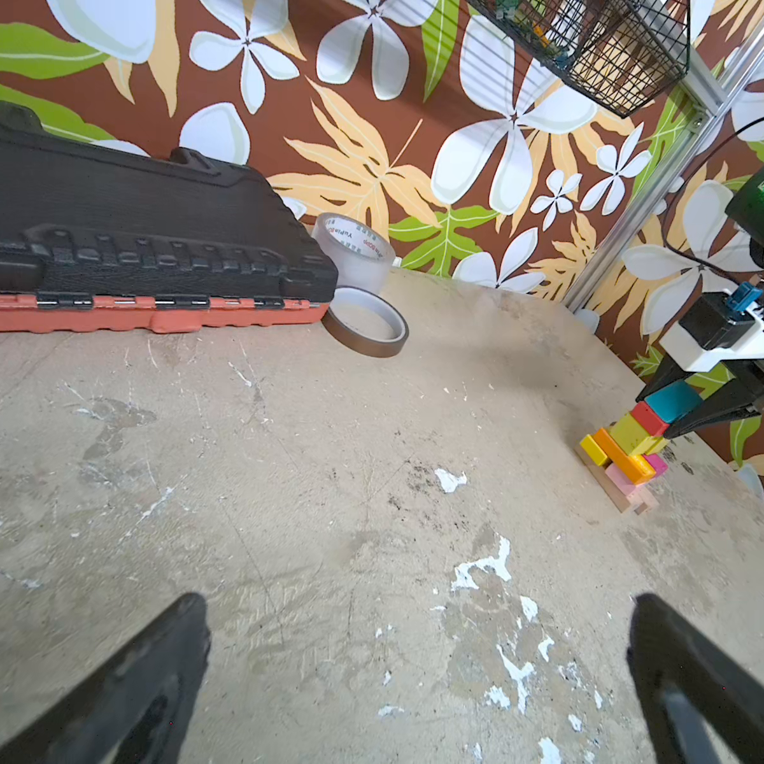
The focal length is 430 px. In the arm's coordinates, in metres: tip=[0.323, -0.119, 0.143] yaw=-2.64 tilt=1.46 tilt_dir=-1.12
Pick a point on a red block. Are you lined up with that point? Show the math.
Red block: pixel (649, 417)
Where the gripper would land, going straight down: below the picture
Offset right in the picture ≈ 0.264 m
Offset up in the picture ≈ 0.261 m
Picture right, in the arm's axes = (cos(yaw), sin(yaw)) = (cos(-2.64), sin(-2.64)) = (-0.877, -0.481)
Picture up, in the arm's axes = (-sin(yaw), cos(yaw)) = (0.481, -0.877)
Move = offset right · picture right + offset up · picture up = 0.264 · (-0.877, -0.481) + 0.261 · (0.481, -0.877) = (-0.106, -0.356) m
Goal = tip + move = (0.323, -0.119) + (-0.106, -0.356) = (0.217, -0.475) m
Distance to move = √((-0.106)² + (-0.356)²) = 0.371 m
Lined up (within 0.02 m)? 0.371 ≥ 0.02, so no
